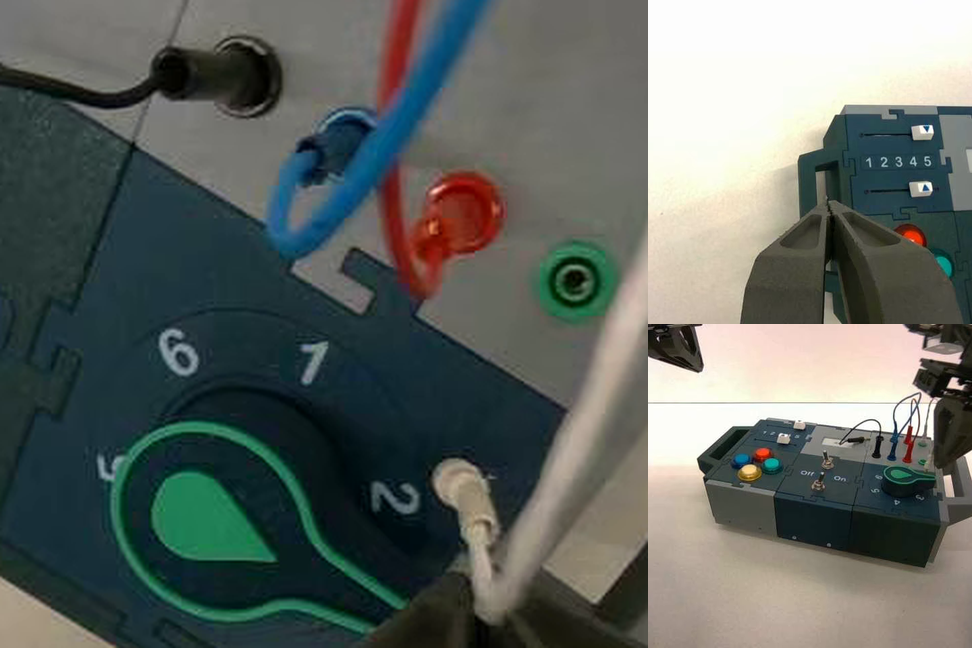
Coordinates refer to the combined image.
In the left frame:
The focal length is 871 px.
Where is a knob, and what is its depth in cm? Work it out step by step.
Location: (208, 528)
Edges: (173, 418), (303, 613)
Size in the image = √((303 - 173)² + (613 - 418)²) = 234 px
Real size ≈ 4.4 cm
Depth = focal length × real size / size in the image = 871 × 4.4 / 234 = 16.4 cm
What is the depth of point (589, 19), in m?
0.138
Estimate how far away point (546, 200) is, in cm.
14.9
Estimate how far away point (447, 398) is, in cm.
16.6
